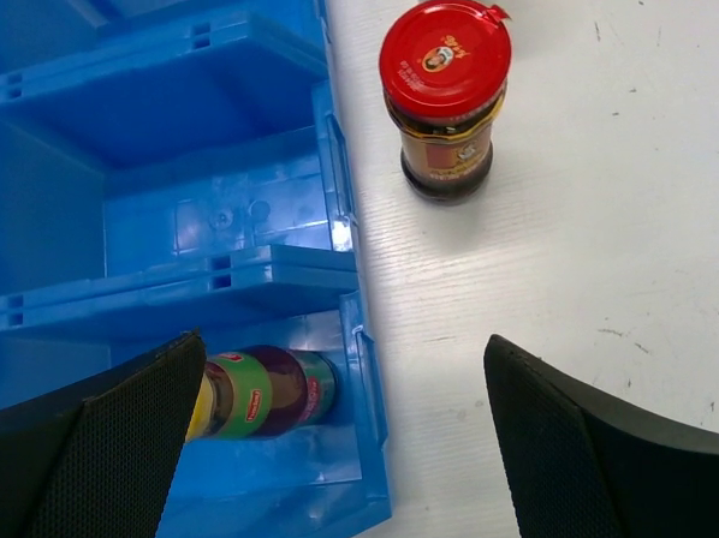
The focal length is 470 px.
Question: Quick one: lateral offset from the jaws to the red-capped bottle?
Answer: 45 mm to the right.

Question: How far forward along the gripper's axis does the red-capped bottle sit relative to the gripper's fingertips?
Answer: 136 mm.

